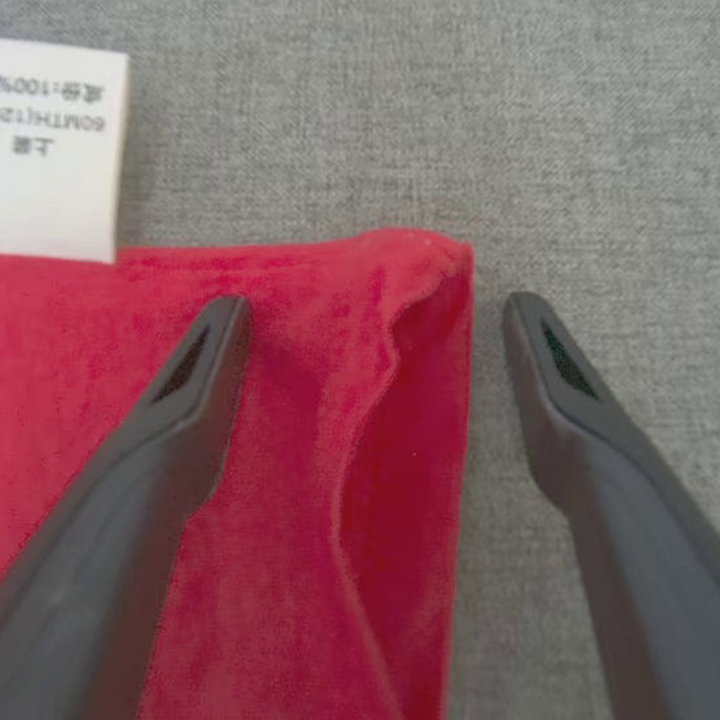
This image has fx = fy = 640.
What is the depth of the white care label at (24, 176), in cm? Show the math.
Actual span ≈ 3.3 cm
Endpoints: (18, 253), (36, 43)
Span in pixels = √((36 − 18)² + (253 − 43)²) = 211 px
Distance from the camera = focal length × actual span / span in pixels = 640 × 3.3 / 211 = 10.0 cm
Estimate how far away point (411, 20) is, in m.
0.119
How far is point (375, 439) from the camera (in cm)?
9.9
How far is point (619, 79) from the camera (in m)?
0.115
